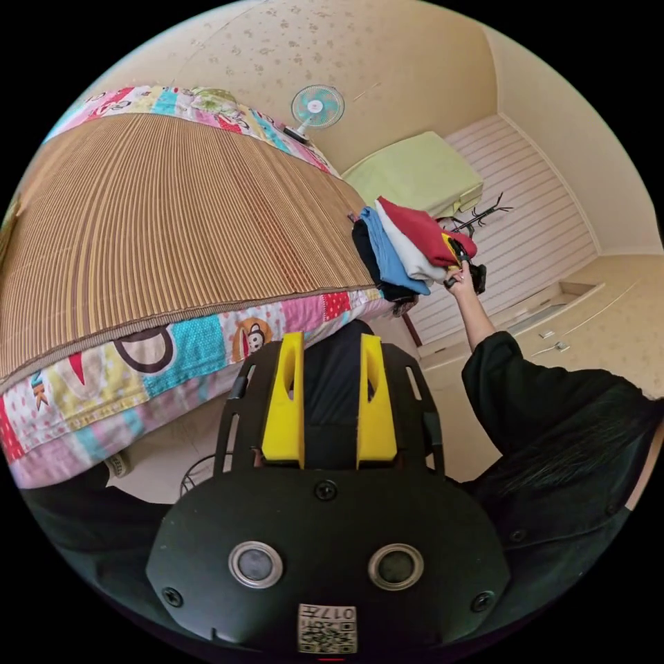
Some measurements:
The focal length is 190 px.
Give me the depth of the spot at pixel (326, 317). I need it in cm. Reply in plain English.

46.4cm or so.

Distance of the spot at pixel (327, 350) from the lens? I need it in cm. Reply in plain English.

The depth is 47.1cm.

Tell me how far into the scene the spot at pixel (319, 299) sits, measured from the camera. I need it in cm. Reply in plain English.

It's about 43.6cm away.

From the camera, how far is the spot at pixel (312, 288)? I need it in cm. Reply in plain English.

42.6cm, roughly.

